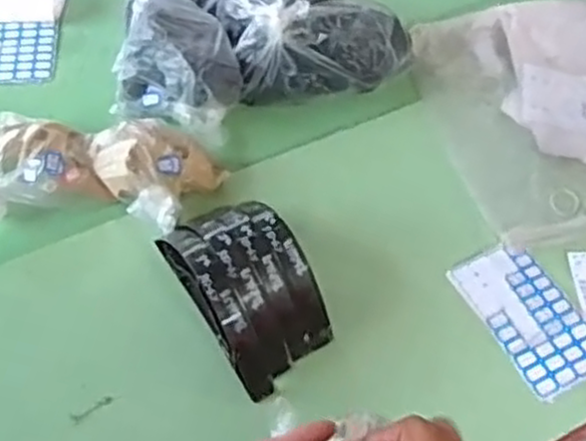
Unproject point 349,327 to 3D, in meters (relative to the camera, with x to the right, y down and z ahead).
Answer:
(0.071, 0.136, 0.958)

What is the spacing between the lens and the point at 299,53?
1076 mm

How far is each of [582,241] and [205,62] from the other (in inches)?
22.76

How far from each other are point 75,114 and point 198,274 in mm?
457

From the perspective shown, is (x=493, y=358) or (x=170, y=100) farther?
(x=170, y=100)

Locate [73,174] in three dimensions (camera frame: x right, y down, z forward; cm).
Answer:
(-30.3, -6.4, 103.2)

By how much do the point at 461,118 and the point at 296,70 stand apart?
0.270 metres

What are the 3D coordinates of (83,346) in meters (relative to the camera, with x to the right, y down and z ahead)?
(-0.258, 0.155, 0.927)

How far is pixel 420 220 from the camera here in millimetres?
1063

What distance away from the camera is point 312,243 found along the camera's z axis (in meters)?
1.025

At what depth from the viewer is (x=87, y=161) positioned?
1.060 metres

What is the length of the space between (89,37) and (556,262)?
822 mm

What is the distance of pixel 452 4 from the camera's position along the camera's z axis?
1542mm

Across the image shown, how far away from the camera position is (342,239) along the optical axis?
1.034 m

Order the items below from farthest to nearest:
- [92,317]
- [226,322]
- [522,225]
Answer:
[522,225] → [92,317] → [226,322]

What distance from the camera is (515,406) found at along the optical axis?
2.977ft

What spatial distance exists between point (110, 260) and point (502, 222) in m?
0.538

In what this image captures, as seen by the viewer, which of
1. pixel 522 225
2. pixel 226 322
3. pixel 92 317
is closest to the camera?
pixel 226 322

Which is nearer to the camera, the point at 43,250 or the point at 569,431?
the point at 569,431

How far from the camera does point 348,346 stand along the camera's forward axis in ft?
3.090

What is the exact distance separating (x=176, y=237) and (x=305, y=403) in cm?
25.7

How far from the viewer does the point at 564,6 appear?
1.233 m
